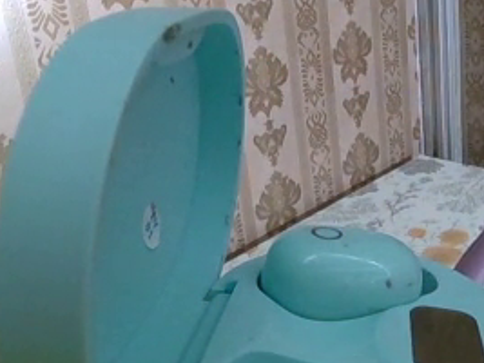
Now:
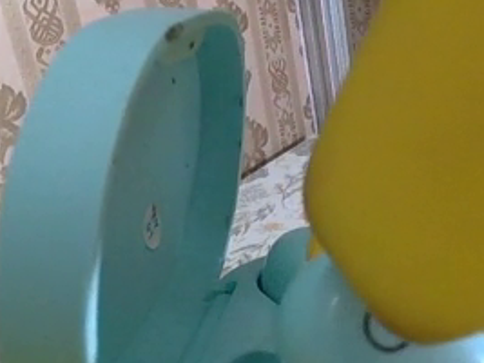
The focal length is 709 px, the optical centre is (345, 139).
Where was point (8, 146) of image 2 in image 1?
hidden
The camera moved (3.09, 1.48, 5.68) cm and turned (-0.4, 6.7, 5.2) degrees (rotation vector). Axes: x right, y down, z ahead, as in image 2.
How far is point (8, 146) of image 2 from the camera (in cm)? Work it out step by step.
Same point in image 1: hidden, so can't triangulate
Depth ≈ 56.5 cm
